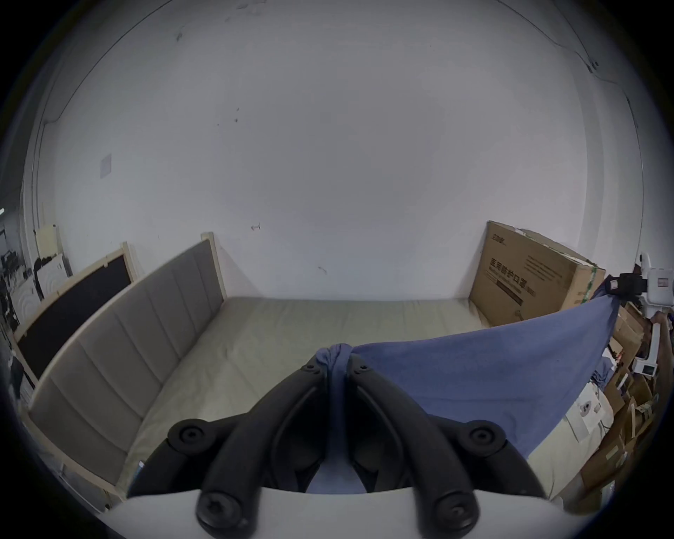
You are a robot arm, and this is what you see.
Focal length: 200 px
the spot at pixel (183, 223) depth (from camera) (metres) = 0.879
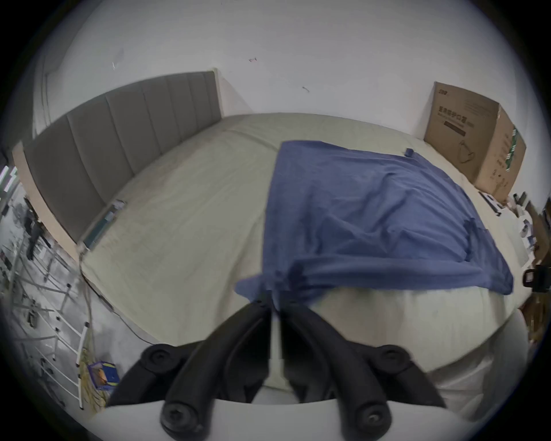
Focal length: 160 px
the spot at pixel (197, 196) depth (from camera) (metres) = 0.303
